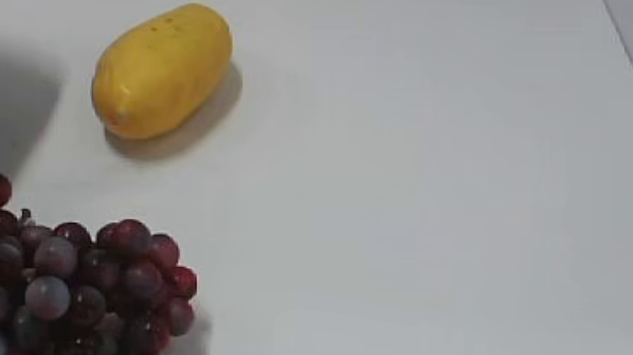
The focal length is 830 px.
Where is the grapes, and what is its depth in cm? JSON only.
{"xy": [41, 309], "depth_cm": 34.1}
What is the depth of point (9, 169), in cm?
48.6
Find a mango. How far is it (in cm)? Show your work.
Pixel: (160, 68)
Edges: (123, 32), (199, 107)
Apparent size = sqrt((199 - 123)^2 + (107 - 32)^2) = 107 px
True size: about 6.3 cm
Depth = focal length * true size / apparent size = 830 * 6.3 / 107 = 48.9 cm
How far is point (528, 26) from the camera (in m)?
0.584
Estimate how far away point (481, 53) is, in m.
0.561
